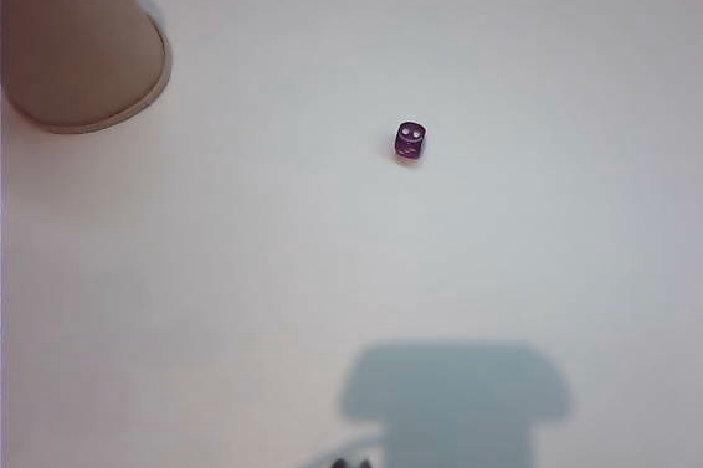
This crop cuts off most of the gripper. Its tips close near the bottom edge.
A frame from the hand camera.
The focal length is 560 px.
Q1. Sideways adjustment for the purple die in mm? No need to be exact. Positive means right.
A1. +8

Q2. Suppose you drive the end effector forward by 120 mm. Would you still come up short of the purple die? Write 1 for yes and 0 for no.
A2. 1

